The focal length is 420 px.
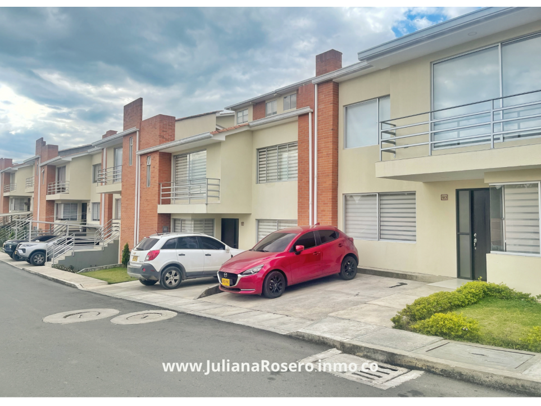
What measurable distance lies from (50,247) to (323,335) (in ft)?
65.8

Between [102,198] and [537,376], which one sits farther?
[102,198]

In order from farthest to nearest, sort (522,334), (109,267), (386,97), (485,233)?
1. (109,267)
2. (386,97)
3. (485,233)
4. (522,334)

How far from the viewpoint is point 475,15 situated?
29.2ft

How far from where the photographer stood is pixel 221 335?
7213 millimetres

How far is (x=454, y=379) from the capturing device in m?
5.04

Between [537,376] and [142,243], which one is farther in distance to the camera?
[142,243]

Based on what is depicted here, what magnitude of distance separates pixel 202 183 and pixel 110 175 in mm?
10962

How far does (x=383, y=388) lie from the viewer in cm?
480

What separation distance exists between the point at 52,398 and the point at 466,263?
9.98 metres

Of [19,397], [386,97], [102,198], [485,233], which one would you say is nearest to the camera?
[19,397]

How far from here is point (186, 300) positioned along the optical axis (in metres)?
10.9

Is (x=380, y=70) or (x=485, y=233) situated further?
(x=380, y=70)

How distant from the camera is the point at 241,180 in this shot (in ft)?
58.2

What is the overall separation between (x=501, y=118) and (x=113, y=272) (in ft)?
55.0

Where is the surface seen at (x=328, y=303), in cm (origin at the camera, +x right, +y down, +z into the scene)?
(130, 226, 940)

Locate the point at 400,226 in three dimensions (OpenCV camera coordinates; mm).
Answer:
(3916, 717, 12533)

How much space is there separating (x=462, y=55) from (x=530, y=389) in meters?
8.01

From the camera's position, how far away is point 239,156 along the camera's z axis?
57.9 feet

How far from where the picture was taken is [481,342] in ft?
20.1

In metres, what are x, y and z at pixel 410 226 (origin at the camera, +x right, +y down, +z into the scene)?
(4.13, 0.70, 12.28)

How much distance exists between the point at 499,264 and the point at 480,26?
5.19m

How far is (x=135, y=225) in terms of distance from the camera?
72.9 feet
